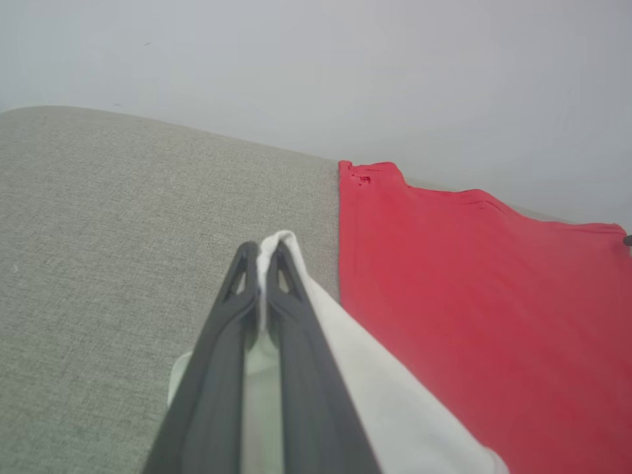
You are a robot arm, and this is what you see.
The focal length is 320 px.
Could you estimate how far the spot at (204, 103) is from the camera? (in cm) 52.9 centimetres
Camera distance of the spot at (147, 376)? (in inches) 6.0 inches
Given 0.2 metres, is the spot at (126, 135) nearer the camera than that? No
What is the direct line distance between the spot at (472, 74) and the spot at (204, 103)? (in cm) 42.3 centimetres
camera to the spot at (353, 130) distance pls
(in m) 0.553 metres
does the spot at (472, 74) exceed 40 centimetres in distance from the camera Yes
